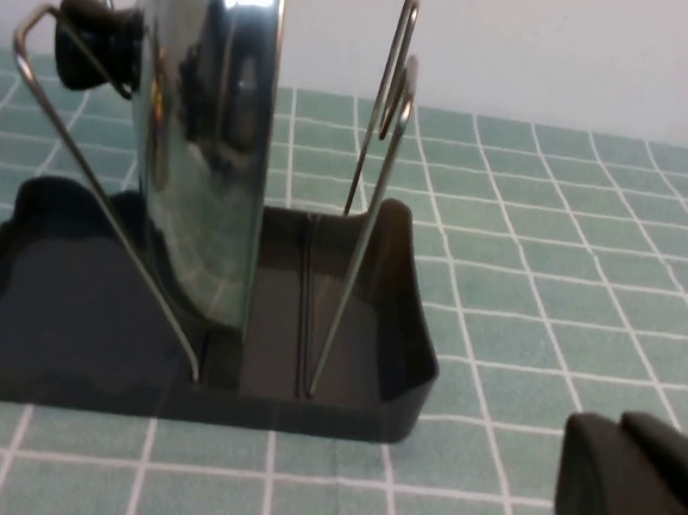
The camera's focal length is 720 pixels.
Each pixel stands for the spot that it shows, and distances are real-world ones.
What's the spatial distance between point (580, 176) and point (291, 440)? No need to be exact.

37 centimeters

What's the spatial distance between point (450, 112) and point (529, 157)? No need to be exact.

8 centimeters

What's the spatial distance between point (69, 248) and point (635, 272)? No need to be exact.

36 centimeters

the depth at point (635, 272)? No need to be exact.

50 centimeters

Give me the difference in range between point (580, 176) and point (289, 323), the first being farther. No need to be exact.

21 centimeters

